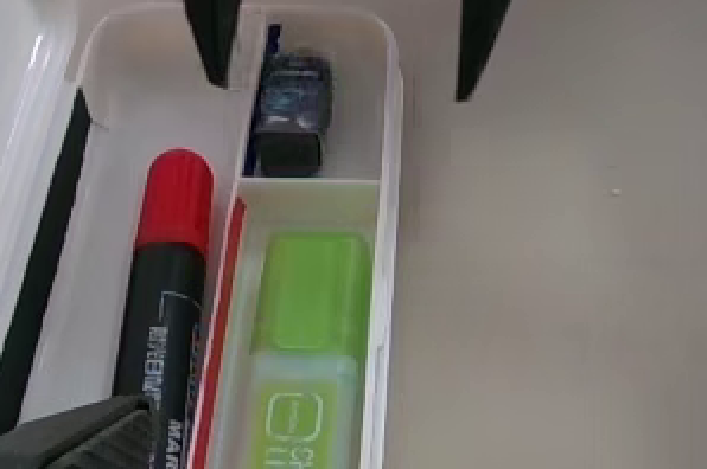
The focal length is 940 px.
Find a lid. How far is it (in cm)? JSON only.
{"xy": [314, 285], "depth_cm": 21.5}
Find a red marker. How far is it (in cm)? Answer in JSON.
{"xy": [162, 318], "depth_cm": 20.8}
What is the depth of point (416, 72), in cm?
25.3
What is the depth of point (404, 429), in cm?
21.0
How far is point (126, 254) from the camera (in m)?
0.234
